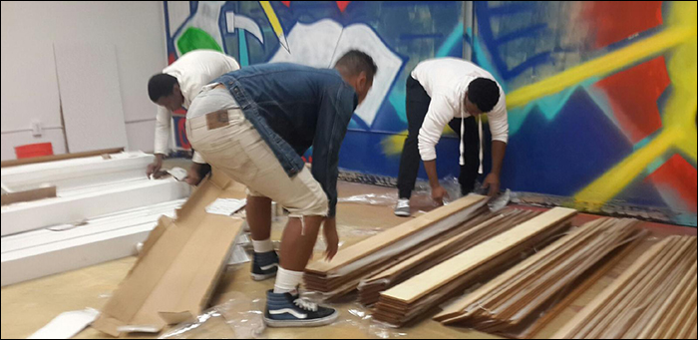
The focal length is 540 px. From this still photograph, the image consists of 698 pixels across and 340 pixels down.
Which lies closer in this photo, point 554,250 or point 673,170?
point 554,250

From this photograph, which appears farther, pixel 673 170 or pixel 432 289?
pixel 673 170

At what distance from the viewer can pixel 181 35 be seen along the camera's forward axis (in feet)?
16.2

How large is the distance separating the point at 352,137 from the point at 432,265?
2139mm

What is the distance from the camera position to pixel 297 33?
4.44m

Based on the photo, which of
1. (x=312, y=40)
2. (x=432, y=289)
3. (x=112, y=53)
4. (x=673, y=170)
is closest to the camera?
(x=432, y=289)

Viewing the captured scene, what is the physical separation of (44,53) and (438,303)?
3291 millimetres

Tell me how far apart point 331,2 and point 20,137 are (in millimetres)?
2447

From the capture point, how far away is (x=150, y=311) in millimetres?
1913

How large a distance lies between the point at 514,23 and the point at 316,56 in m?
1.64

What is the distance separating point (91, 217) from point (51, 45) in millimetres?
2082

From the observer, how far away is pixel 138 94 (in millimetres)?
3350

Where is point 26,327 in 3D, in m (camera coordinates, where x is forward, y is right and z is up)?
(1.48, -0.88, -0.43)

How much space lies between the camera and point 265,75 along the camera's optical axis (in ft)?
6.11

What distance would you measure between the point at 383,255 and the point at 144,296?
990 mm

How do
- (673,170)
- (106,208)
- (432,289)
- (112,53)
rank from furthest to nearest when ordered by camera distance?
(112,53), (673,170), (106,208), (432,289)

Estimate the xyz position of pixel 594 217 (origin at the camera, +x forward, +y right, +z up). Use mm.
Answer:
(3146, 1431, -279)

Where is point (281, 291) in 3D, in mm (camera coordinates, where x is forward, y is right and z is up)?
(1941, -242, -437)

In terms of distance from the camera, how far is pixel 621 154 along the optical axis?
3.07 metres

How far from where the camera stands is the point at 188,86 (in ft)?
7.68

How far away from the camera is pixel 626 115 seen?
302 centimetres

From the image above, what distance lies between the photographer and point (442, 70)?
3.20 metres

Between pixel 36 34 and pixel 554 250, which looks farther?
pixel 36 34
